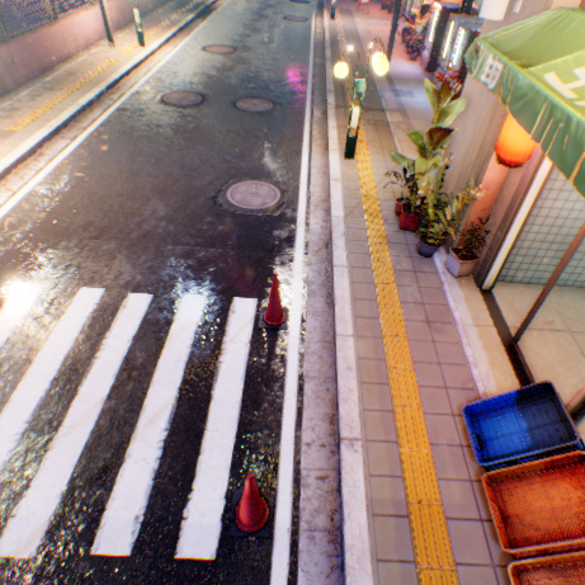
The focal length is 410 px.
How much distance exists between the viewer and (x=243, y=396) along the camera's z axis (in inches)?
191

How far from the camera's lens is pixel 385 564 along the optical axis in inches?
140

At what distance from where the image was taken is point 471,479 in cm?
406

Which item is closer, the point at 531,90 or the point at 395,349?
the point at 531,90

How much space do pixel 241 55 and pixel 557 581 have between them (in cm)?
1710

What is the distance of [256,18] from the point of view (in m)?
20.5

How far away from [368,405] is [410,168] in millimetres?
4129

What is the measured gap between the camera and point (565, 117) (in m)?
2.61

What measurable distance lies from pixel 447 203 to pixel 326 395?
3.93 m

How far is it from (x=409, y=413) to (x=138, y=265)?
445 centimetres

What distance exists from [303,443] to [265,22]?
72.1ft

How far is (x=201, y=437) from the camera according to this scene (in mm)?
4484

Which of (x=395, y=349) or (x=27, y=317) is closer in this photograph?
(x=395, y=349)

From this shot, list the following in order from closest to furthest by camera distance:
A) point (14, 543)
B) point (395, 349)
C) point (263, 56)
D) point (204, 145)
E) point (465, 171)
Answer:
point (14, 543), point (395, 349), point (465, 171), point (204, 145), point (263, 56)

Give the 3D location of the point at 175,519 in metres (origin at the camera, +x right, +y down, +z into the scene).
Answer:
(-1.06, 2.07, 3.93)

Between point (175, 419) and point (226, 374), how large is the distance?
2.47 ft

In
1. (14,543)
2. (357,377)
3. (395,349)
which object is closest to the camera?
(14,543)

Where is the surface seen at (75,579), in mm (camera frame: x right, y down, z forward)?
(-1777, 2347, 3601)

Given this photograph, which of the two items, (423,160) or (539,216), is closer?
(539,216)

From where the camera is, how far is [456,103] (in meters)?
5.98

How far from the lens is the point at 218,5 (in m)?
22.3

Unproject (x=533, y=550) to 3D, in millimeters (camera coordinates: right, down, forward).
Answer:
(2014, 2128, 3439)

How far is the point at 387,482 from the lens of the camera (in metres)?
4.01
